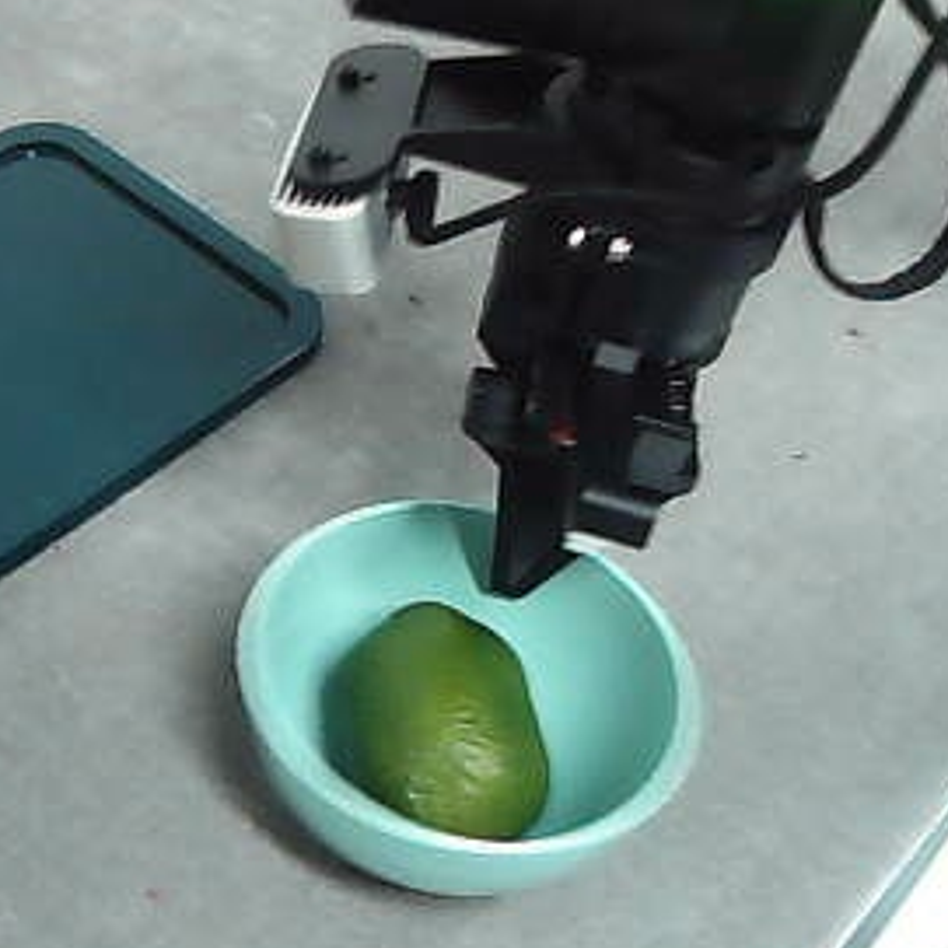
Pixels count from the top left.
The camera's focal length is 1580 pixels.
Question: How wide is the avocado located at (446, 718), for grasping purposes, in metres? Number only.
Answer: 0.051

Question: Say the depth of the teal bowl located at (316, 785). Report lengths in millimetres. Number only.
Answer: 408

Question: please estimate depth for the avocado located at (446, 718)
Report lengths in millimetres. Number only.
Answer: 423

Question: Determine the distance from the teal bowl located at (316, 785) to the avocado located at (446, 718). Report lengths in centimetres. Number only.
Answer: 4.1

